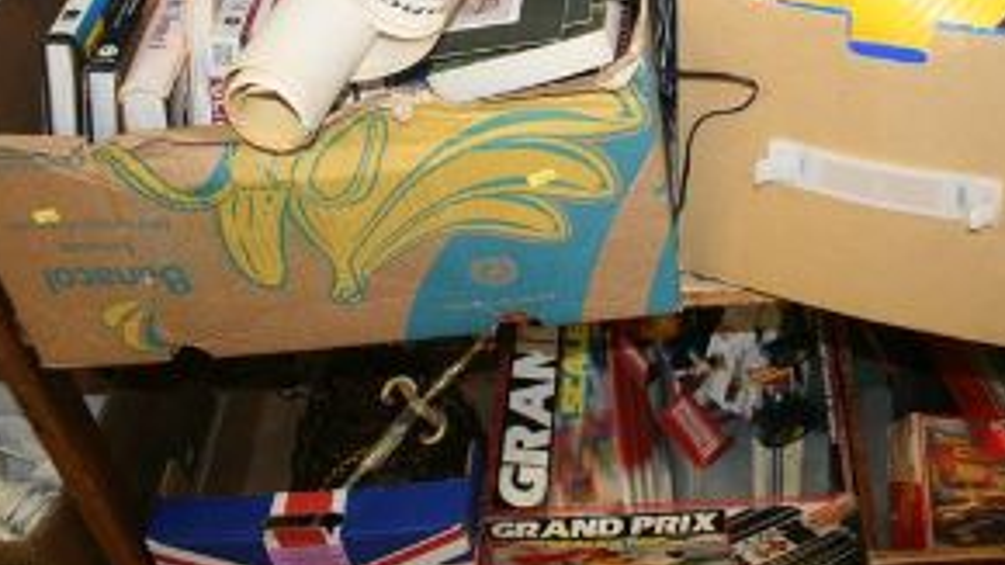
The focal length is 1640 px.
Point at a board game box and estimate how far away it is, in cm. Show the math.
Location: (670, 452)
Edge pixels: (490, 452), (843, 452)
Size in pixels = 843 − 490 = 353 px
Physical size ≈ 30.8 cm
Distance = focal length × physical size ÷ size in pixels = 1640 × 30.8 ÷ 353 = 143.1 cm
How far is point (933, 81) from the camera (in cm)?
99.0
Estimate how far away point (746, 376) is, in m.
1.50
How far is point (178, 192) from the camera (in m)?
1.06
